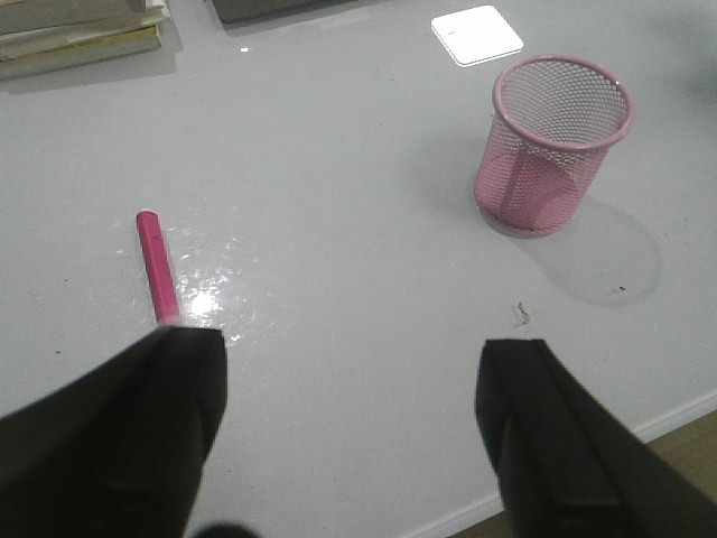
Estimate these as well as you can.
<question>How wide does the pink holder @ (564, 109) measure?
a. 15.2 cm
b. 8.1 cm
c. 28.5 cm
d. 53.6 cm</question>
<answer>b.</answer>
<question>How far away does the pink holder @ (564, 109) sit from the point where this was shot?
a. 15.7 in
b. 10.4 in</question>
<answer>a.</answer>
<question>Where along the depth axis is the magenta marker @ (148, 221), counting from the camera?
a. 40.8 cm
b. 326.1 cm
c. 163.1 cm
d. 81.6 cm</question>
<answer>a.</answer>
